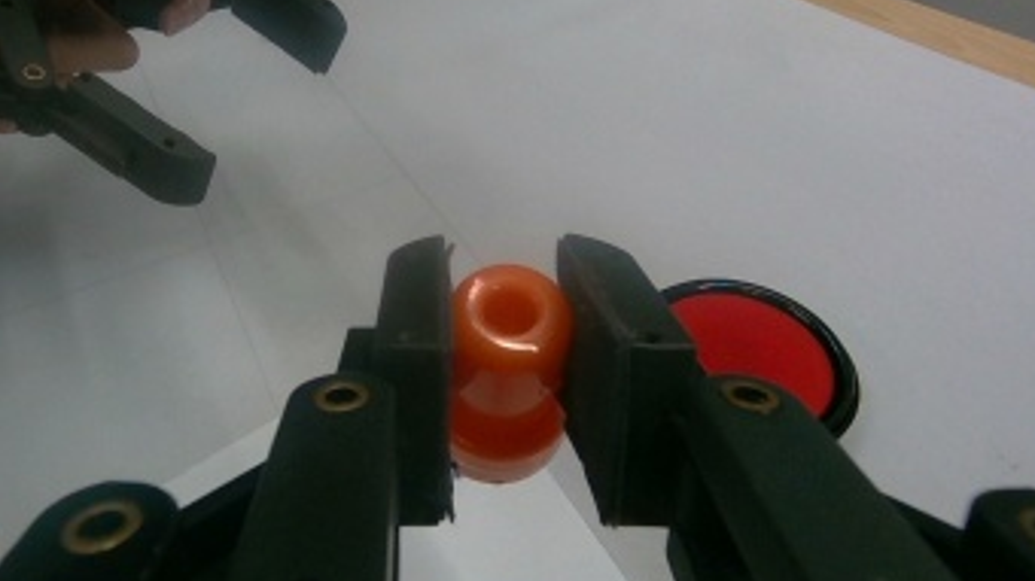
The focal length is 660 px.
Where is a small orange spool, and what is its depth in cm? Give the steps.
Position in the image: (512, 314)
Edge pixels: (508, 482), (514, 266)
Apparent size = √((514 - 508)² + (482 - 266)²) = 216 px
Physical size ≈ 3.2 cm
Depth = focal length · physical size / apparent size = 660 · 3.2 / 216 = 9.8 cm
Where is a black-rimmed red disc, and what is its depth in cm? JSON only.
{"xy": [759, 336], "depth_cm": 21.1}
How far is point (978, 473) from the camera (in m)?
0.19
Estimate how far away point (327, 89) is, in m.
0.37
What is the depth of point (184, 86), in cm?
38.4
